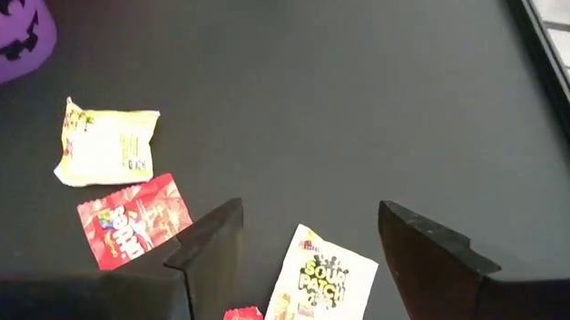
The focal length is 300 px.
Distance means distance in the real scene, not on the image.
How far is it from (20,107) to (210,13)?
0.206 m

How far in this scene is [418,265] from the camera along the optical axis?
0.078m

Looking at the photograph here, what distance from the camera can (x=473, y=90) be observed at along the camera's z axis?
1.161 ft

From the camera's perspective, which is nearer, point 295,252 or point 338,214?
point 295,252

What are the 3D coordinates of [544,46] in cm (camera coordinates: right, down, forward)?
(34.8, -15.2, 38.9)

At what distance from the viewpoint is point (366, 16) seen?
1.227 feet

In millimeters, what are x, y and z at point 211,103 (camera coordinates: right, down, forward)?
(-72, -55, 288)

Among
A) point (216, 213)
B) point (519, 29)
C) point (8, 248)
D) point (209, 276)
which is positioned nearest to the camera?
point (209, 276)

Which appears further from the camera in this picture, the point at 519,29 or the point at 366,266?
the point at 519,29

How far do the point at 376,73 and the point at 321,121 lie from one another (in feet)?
0.323

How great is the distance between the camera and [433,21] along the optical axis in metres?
0.392

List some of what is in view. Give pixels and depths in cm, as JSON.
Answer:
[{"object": "Sour Patch packet", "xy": [319, 286], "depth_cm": 23.0}]

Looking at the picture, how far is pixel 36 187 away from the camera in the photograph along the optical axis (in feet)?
0.768

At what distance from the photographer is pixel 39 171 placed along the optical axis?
239mm

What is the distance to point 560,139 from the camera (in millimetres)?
346

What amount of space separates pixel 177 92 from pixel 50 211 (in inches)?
5.68

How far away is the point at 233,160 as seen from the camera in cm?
26.9
